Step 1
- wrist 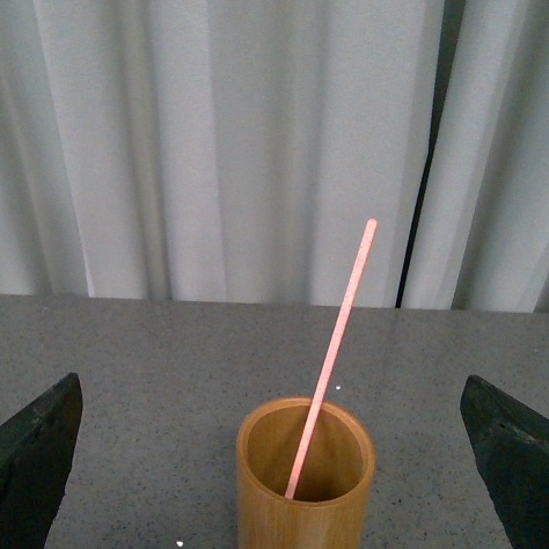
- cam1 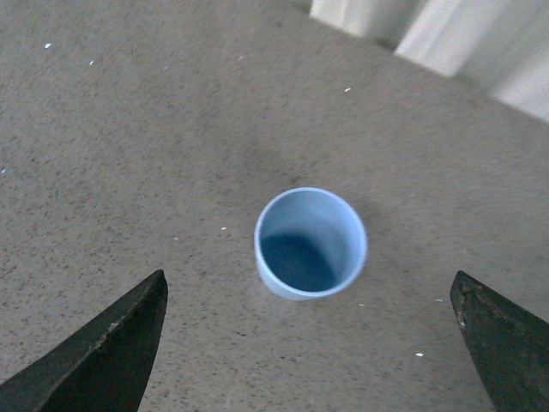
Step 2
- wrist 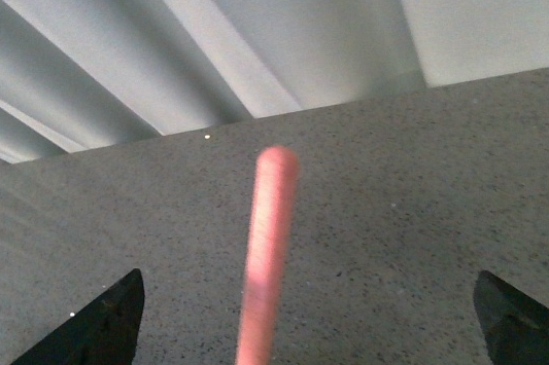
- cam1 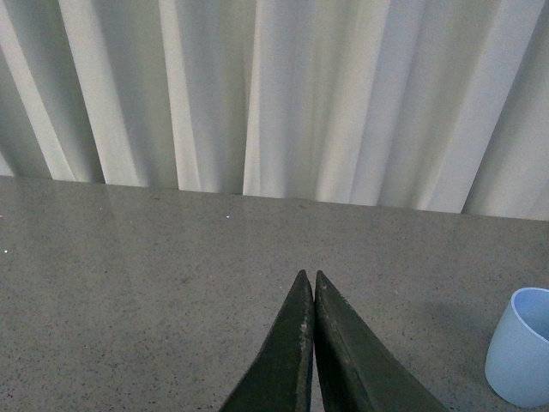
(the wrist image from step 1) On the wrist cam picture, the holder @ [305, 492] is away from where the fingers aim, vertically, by 9 inches down.
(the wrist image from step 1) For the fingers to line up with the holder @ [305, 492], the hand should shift 2 inches right.
